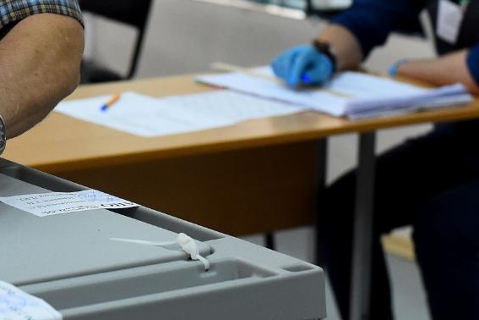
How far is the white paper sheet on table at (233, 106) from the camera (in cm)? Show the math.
Endpoints: (167, 99), (301, 109)
Real size ≈ 26.6 cm
Size in the image = √((301 − 167)² + (109 − 99)²) = 134 px
Focal length ≈ 1500 px
Depth = focal length × real size ÷ size in the image = 1500 × 26.6 ÷ 134 = 297.8 cm
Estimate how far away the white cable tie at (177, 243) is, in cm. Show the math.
Endpoints: (113, 237), (209, 269)
Real size ≈ 8.7 cm
Size in the image = √((209 − 113)² + (269 − 237)²) = 101 px
Depth = focal length × real size ÷ size in the image = 1500 × 8.7 ÷ 101 = 129.2 cm
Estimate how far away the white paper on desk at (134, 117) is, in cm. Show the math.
Endpoints: (56, 108), (234, 122)
Real size ≈ 33.8 cm
Size in the image = √((234 − 56)² + (122 − 108)²) = 179 px
Depth = focal length × real size ÷ size in the image = 1500 × 33.8 ÷ 179 = 283.2 cm
